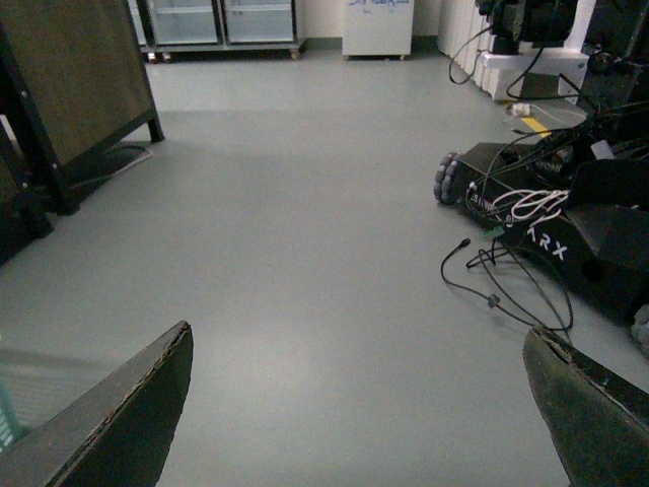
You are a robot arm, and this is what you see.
Input: Give me the difference in range between pixel (544, 245) and pixel (377, 472), the first being farther. (Unit: m)
Output: around 0.283m
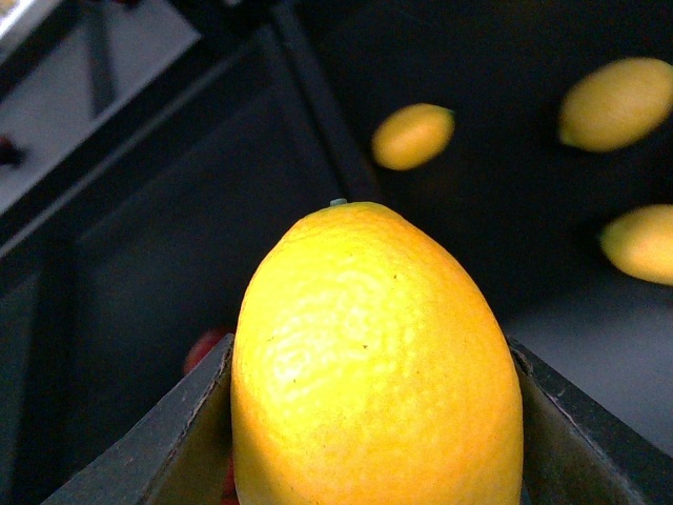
Input: Give me the difference in range between pixel (364, 228) and pixel (138, 472), the first being farther. (Unit: m)
Output: around 0.023m
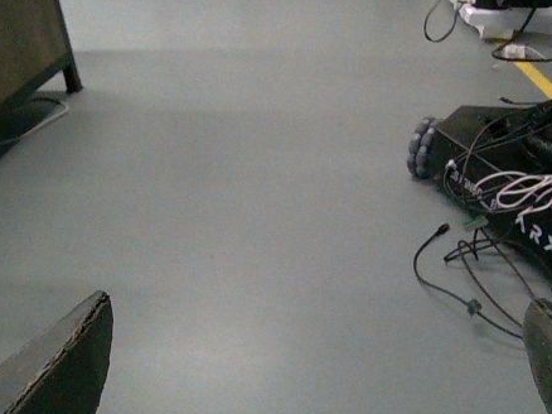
Input: Give me the difference in range between pixel (454, 242) and pixel (59, 364), the first being farther. (Unit: m)
Output: around 0.907m
